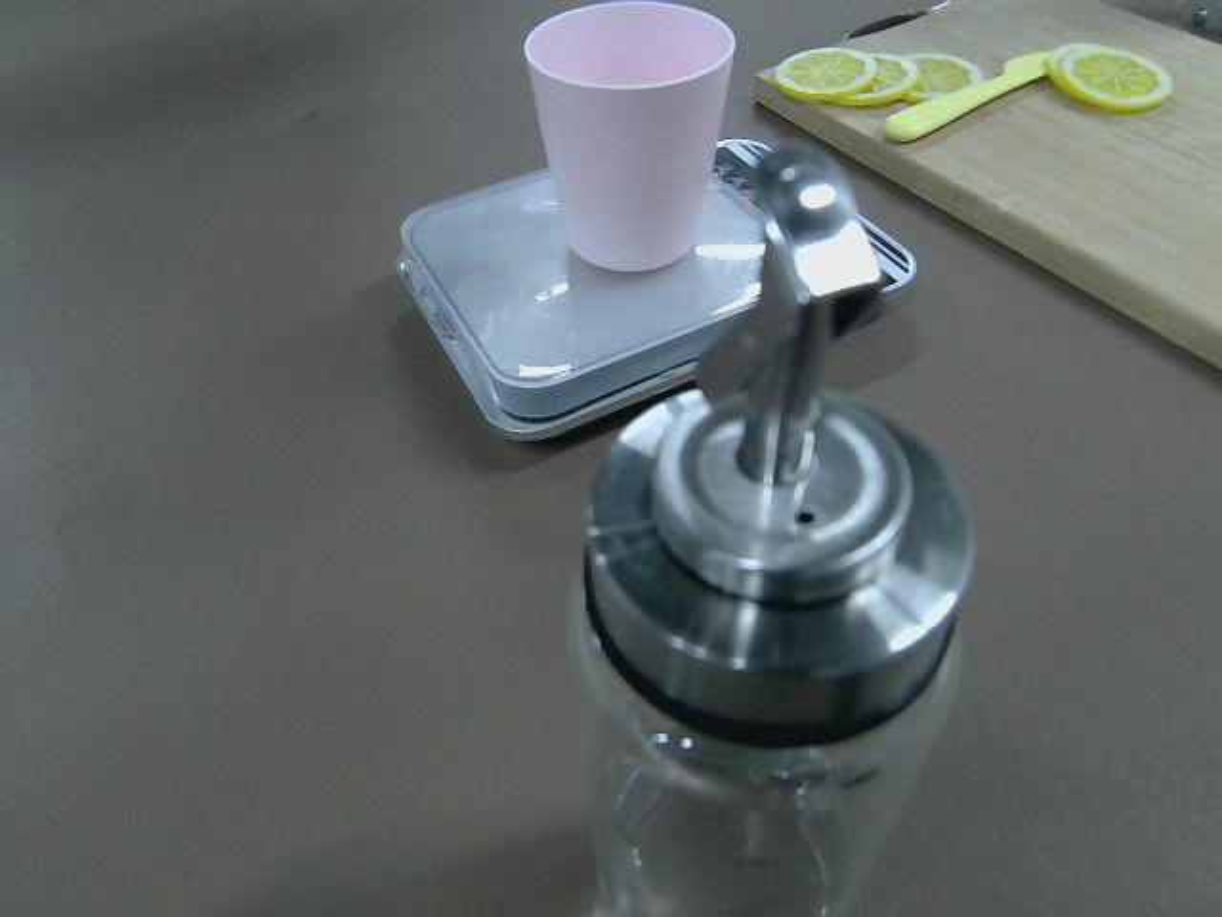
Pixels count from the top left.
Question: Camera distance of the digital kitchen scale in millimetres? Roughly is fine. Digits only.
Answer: 343

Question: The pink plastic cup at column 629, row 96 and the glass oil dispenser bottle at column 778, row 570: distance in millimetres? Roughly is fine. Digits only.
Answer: 233

